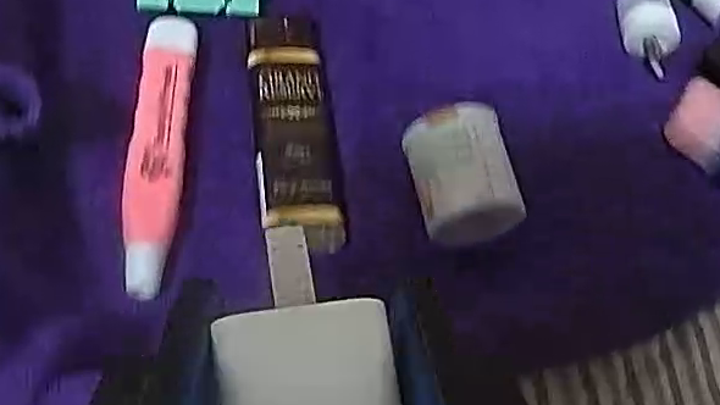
**How does the white block seen at column 306, row 398 compare with the white roll in distance from the camera? Answer closer or farther.**
Closer

**In the image, is the white roll up or down from the white block seen at column 306, row 398?**
Up

**To end up at the white roll, should the white block seen at column 306, row 398 be nudged left or right?**
Right

**Is the gripper opening of 1.5 cm too narrow to fit around the white roll?**
Yes

